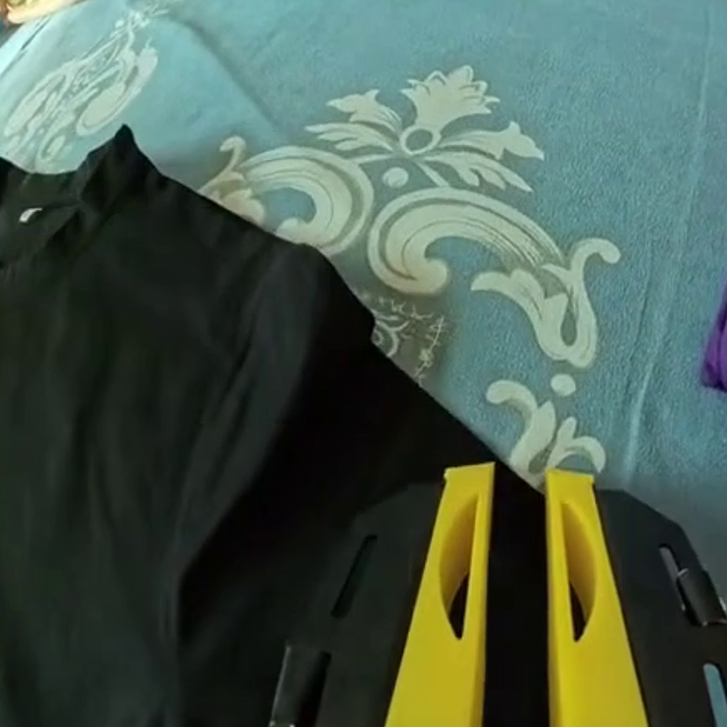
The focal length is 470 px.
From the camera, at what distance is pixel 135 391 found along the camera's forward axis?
203 millimetres

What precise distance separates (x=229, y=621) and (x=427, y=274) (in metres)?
0.159

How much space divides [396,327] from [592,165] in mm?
127

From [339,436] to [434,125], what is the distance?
6.47 inches

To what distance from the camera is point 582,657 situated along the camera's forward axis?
0.057 meters

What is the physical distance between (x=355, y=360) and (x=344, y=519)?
6.0cm

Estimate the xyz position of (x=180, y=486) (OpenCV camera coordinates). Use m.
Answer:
(-0.075, 0.044, 0.182)

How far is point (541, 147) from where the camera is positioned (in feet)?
0.705

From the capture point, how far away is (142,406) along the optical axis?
200 millimetres

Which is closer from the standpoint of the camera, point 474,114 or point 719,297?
point 719,297

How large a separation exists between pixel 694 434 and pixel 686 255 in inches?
3.38

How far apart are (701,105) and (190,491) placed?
1.076ft

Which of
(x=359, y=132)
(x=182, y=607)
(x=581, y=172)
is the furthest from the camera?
(x=359, y=132)

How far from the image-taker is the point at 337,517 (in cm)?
16.8

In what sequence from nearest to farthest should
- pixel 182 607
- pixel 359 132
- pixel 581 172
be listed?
1. pixel 182 607
2. pixel 581 172
3. pixel 359 132

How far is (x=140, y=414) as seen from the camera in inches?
7.81

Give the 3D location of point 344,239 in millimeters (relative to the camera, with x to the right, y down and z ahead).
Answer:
(-10, -56, 215)

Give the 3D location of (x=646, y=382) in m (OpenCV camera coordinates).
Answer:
(0.110, 0.003, 0.163)

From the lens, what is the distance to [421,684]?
0.195ft

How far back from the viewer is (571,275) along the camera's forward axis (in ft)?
0.610

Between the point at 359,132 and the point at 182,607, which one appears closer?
the point at 182,607

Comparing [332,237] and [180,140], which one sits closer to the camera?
[332,237]

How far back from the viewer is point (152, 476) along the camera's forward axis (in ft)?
0.616
